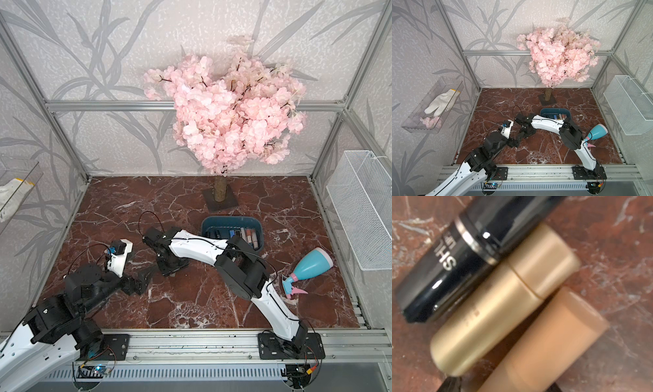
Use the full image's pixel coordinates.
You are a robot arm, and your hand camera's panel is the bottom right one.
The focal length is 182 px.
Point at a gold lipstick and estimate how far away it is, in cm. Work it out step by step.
Pixel: (502, 300)
Edge pixels: (481, 283), (519, 324)
Apparent size = √((519 - 481)² + (324 - 283)²) = 56 px
True size ≈ 1.9 cm
Depth = focal length × true size / apparent size = 182 × 1.9 / 56 = 6.2 cm
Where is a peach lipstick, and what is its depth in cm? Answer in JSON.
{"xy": [533, 361], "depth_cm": 7.0}
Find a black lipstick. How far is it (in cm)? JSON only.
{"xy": [494, 221], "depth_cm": 5.5}
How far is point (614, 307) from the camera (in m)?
0.080
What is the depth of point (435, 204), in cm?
7.1
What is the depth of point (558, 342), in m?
0.067
